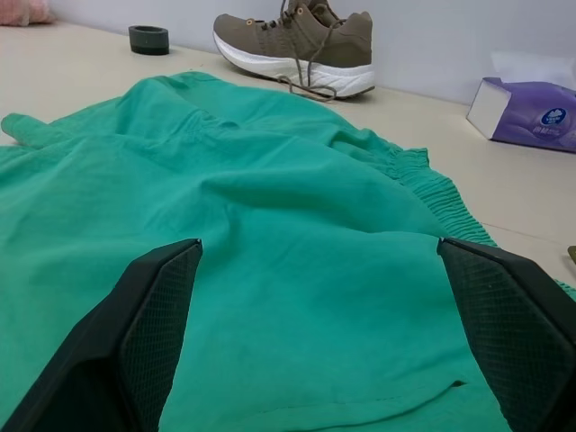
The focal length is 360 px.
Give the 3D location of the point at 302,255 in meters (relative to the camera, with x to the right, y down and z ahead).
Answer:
(0.010, 0.022, 0.198)

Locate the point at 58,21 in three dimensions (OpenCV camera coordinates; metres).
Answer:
(-0.466, -0.401, 0.720)

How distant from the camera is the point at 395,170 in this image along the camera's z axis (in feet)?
1.04

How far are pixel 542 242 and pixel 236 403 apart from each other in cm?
26.7

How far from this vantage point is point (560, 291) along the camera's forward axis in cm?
6.7

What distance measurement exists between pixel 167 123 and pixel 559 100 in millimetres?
457

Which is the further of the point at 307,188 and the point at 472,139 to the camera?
the point at 472,139

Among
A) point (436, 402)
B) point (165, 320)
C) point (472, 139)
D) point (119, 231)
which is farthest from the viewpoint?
point (472, 139)

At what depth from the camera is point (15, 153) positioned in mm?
271

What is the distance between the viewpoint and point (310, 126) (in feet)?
1.09

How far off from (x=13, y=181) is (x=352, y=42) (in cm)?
41.6

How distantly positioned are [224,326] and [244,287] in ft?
0.09

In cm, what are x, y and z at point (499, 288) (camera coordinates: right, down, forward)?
(4.6, 1.6, 7.5)

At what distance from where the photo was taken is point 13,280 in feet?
0.55

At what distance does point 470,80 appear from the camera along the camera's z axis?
0.55 m

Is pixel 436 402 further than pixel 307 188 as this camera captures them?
No

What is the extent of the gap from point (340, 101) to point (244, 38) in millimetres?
175

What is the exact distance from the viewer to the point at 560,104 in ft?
1.41

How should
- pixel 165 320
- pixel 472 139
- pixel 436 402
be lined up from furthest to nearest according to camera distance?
pixel 472 139 → pixel 436 402 → pixel 165 320

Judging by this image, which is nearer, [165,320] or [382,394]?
[165,320]

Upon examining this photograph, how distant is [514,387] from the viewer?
2.75 inches

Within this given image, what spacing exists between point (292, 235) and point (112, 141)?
0.17 metres

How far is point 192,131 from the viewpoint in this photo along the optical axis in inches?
11.37
